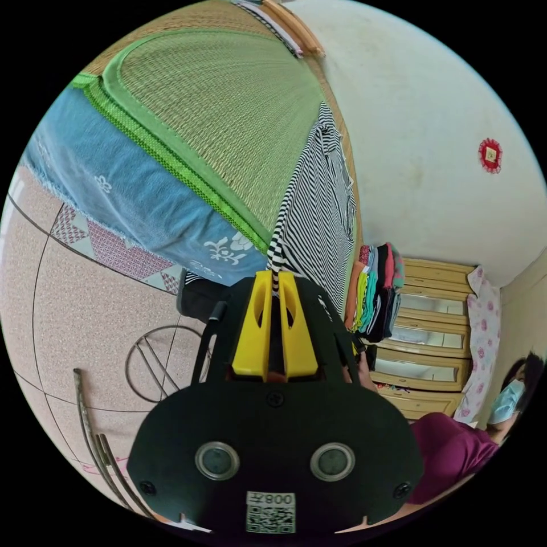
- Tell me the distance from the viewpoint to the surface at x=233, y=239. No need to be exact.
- about 252 mm
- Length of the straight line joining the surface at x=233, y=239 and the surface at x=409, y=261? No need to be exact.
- about 2982 mm
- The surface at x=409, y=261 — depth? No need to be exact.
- about 2115 mm
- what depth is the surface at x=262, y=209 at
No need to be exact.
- about 256 mm
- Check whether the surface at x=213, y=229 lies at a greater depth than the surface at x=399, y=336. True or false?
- false
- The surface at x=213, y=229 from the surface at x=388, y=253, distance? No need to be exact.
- about 2209 mm
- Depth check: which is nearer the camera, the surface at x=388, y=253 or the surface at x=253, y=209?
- the surface at x=253, y=209
